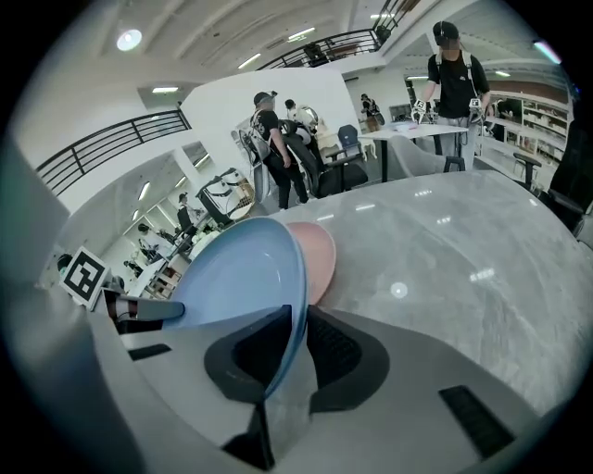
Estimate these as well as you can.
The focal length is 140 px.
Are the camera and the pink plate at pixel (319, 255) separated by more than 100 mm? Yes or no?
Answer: yes
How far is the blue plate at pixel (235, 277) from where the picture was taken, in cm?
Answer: 18.0 cm
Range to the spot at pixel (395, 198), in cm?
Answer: 29.2 cm
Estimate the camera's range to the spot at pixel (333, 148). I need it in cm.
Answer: 263.6 cm
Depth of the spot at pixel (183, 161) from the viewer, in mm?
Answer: 2662 mm
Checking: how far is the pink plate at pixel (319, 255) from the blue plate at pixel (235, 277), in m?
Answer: 0.146 m
